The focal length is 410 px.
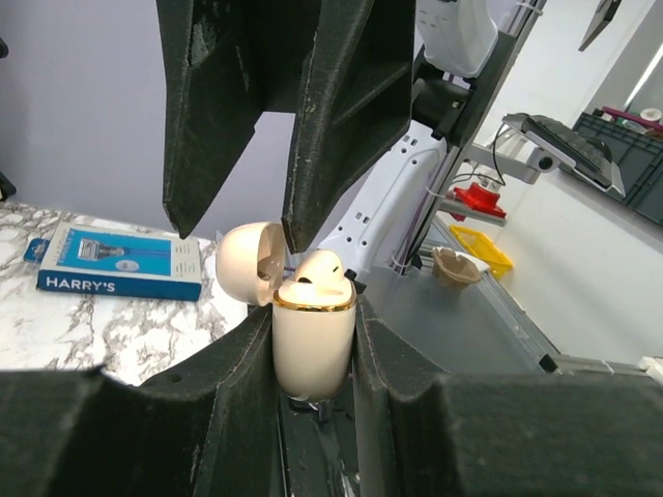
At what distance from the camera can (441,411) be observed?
0.126 ft

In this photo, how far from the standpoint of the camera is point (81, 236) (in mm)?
554

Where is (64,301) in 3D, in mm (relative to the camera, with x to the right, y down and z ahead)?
(-328, 59, 489)

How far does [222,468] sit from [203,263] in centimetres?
61.6

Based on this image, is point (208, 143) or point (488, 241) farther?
point (488, 241)

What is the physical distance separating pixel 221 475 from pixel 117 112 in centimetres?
68.9

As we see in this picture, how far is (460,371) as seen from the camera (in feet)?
2.121

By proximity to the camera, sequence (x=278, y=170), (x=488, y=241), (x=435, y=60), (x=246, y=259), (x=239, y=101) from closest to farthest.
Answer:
(x=246, y=259) → (x=239, y=101) → (x=435, y=60) → (x=278, y=170) → (x=488, y=241)

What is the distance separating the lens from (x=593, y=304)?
7.254 ft

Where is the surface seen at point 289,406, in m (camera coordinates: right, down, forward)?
(-0.053, 0.182, 0.480)

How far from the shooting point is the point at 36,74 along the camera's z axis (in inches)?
22.65

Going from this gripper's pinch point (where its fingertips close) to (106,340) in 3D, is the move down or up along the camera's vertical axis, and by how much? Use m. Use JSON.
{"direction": "down", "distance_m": 0.081}

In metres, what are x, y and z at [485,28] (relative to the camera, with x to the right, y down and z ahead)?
(0.142, -0.212, 0.379)

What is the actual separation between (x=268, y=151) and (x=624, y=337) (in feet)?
7.044

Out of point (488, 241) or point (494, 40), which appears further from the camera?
point (488, 241)

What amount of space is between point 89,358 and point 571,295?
2.516 m

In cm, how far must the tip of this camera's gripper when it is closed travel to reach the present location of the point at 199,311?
45.2

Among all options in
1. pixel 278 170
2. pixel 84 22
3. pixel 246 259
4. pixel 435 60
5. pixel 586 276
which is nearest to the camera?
pixel 246 259

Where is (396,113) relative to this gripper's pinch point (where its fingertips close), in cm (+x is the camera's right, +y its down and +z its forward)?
(3.0, -7.3, 0.9)

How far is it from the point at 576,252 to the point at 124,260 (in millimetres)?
2489

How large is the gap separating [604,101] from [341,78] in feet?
9.566

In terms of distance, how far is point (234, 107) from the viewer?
147mm

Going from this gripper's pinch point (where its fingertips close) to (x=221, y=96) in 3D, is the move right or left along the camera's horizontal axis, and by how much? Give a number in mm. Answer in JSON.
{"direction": "left", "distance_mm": 32}

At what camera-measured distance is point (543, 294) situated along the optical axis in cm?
251.8

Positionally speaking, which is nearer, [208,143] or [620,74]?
[208,143]

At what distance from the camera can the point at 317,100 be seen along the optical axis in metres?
0.112

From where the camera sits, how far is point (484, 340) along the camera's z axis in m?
0.751
